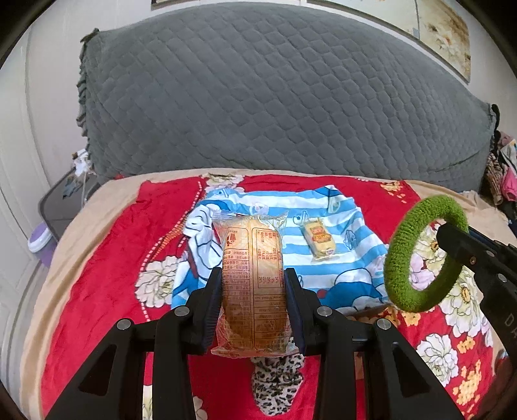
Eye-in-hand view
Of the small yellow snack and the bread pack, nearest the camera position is the bread pack.
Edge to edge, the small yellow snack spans 42 millimeters.
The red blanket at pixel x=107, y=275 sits 271 millimeters from the camera.
